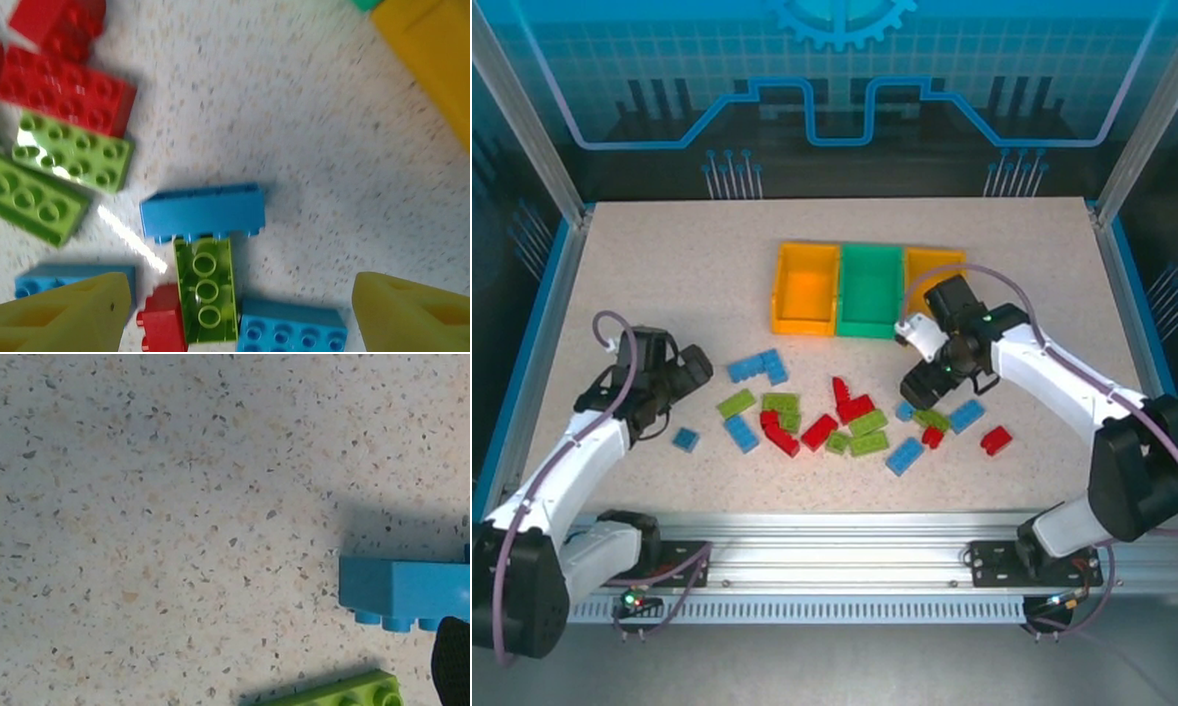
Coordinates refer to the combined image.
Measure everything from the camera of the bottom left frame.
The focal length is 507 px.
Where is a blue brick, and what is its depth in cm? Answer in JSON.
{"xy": [435, 592], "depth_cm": 17.5}
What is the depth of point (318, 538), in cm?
19.9
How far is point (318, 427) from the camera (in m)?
0.206
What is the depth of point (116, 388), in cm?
18.3
